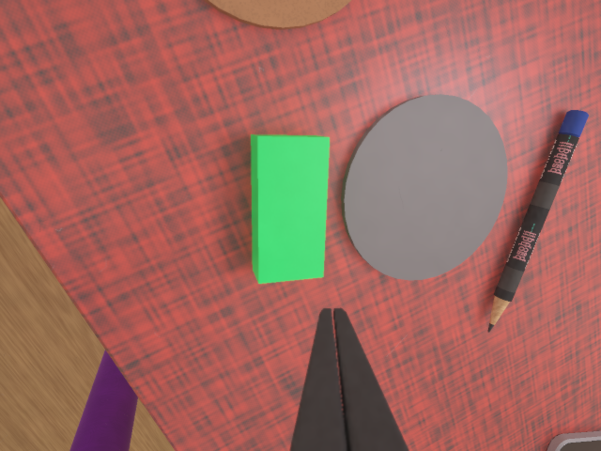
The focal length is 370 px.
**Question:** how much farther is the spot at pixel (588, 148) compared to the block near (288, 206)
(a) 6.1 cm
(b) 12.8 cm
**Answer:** a

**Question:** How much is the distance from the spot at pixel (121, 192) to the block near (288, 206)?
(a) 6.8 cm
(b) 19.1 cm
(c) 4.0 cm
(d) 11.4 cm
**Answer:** a

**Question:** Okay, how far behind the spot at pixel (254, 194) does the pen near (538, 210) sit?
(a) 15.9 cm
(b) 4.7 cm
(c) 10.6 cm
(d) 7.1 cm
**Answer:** b

